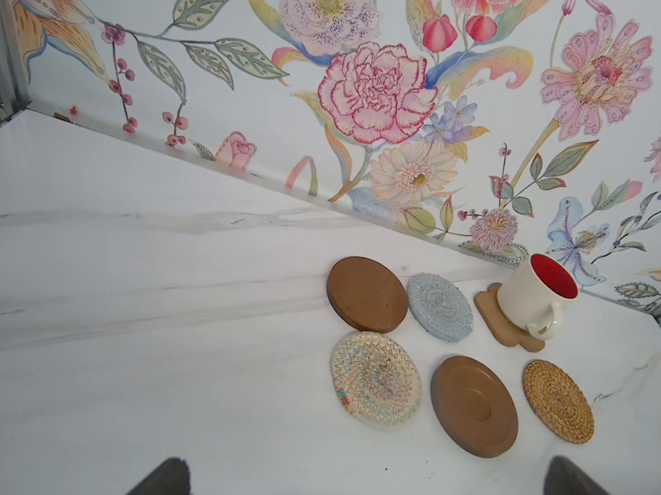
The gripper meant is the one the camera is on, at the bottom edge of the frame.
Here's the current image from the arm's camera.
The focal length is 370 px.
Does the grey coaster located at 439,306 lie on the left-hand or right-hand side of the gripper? right
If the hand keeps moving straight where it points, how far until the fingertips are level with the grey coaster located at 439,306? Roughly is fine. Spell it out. thirty-seven centimetres
